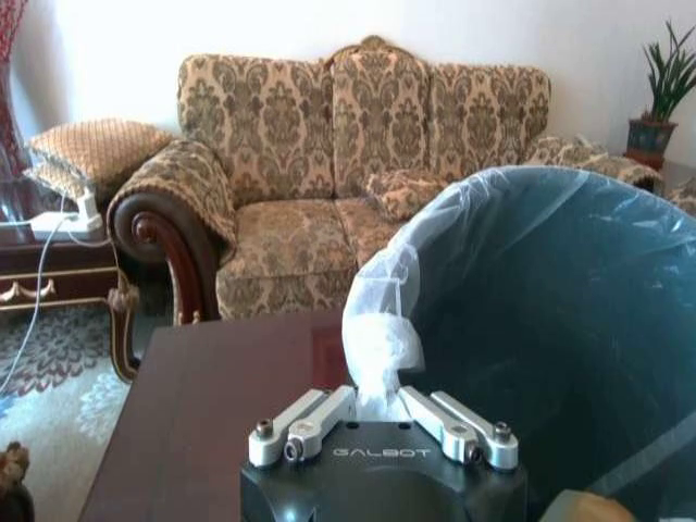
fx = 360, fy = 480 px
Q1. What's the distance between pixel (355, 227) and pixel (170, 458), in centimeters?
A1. 106.7

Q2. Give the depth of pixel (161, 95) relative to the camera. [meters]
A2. 1.921

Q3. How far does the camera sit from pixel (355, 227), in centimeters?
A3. 155.6

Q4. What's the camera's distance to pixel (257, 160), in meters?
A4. 1.780

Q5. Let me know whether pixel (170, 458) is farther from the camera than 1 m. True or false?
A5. false

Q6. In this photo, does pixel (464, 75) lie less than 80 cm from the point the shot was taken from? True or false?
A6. false

